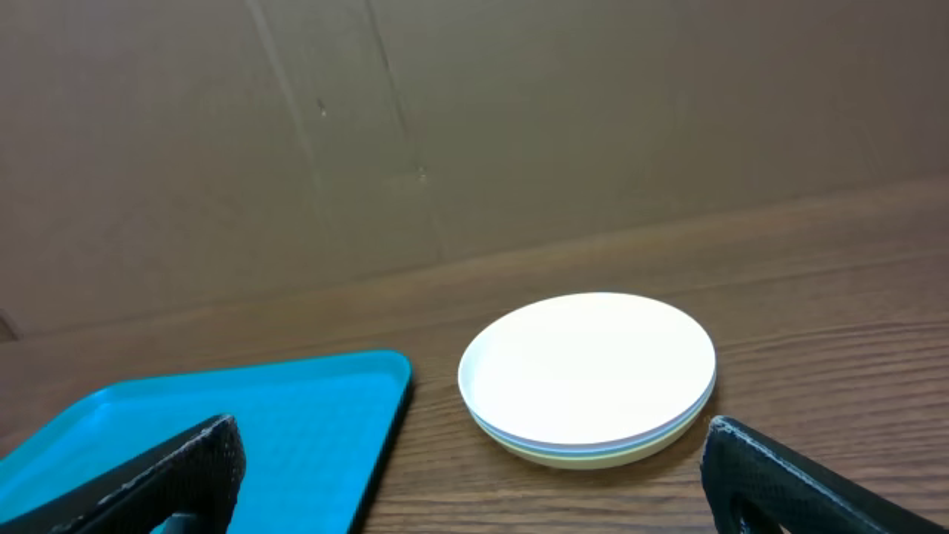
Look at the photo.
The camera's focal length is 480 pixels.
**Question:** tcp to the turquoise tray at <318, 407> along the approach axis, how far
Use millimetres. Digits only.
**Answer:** 270

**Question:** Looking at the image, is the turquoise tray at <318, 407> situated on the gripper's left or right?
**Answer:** left

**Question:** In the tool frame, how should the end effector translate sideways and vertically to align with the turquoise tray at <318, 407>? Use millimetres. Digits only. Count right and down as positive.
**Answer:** (-140, 227)

